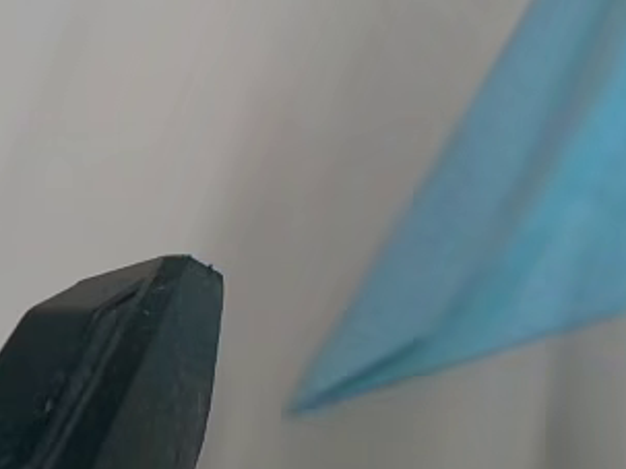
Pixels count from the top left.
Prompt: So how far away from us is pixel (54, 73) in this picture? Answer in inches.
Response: 8.7 inches

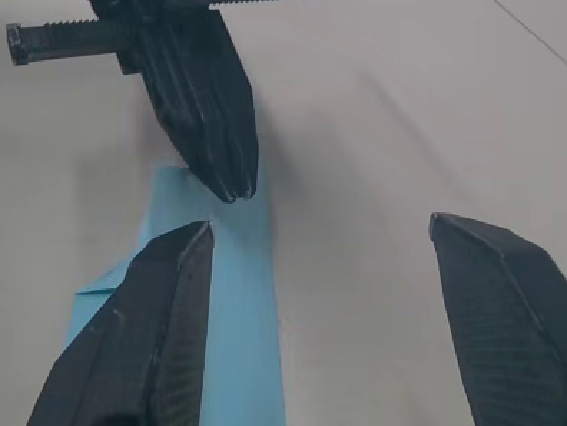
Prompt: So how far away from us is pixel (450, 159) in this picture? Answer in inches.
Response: 10.0 inches

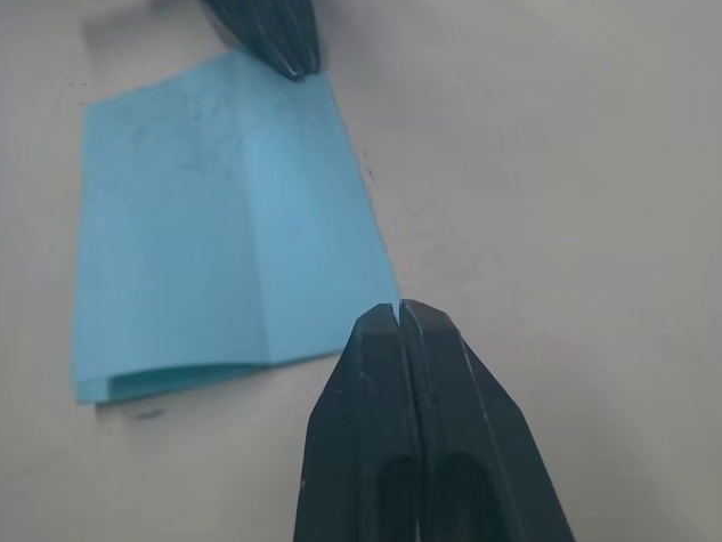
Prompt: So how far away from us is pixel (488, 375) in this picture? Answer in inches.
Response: 2.8 inches

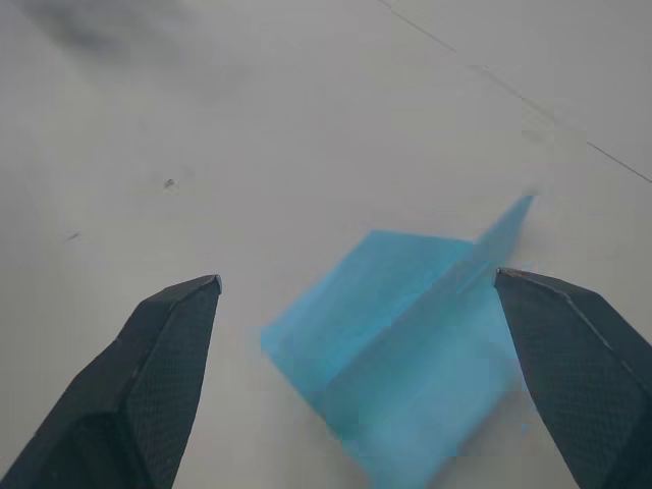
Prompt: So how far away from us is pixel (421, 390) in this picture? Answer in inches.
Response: 5.7 inches

